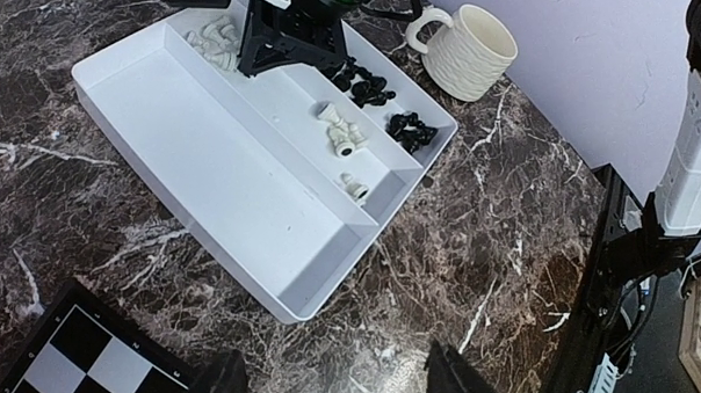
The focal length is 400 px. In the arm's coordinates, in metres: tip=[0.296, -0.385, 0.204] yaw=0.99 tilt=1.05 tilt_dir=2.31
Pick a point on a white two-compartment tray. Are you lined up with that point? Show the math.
White two-compartment tray: at (228, 146)
Going straight down, the gripper lands at: (229, 376)
Gap right in the picture ~ -0.018 m
Gap up in the picture ~ 0.182 m
Picture right, in the arm's axes = (cos(yaw), sin(yaw)) = (cos(0.99), sin(0.99)) = (0.549, 0.836)
Picture up, in the arm's axes = (-sin(yaw), cos(yaw)) = (-0.836, 0.549)
Move = gap right * picture right + gap up * picture up = -0.018 * (0.549, 0.836) + 0.182 * (-0.836, 0.549) = (-0.162, 0.085) m
Target = tip + move = (0.296, -0.385) + (-0.162, 0.085) = (0.134, -0.300) m
Distance to move = sqrt((-0.162)**2 + 0.085**2) = 0.183 m
Lined up (within 0.02 m)? 0.183 >= 0.02, so no
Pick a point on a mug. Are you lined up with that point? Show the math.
Mug: at (468, 56)
Going straight down, the gripper lands at: (229, 376)
Gap right in the picture ~ 0.221 m
Gap up in the picture ~ 0.326 m
Picture right, in the arm's axes = (cos(yaw), sin(yaw)) = (cos(0.99), sin(0.99)) = (0.549, 0.836)
Picture up, in the arm's axes = (-sin(yaw), cos(yaw)) = (-0.836, 0.549)
Move = gap right * picture right + gap up * picture up = 0.221 * (0.549, 0.836) + 0.326 * (-0.836, 0.549) = (-0.151, 0.364) m
Target = tip + move = (0.296, -0.385) + (-0.151, 0.364) = (0.145, -0.021) m
Distance to move = sqrt((-0.151)**2 + 0.364**2) = 0.394 m
Lined up (within 0.02 m)? 0.394 >= 0.02, so no
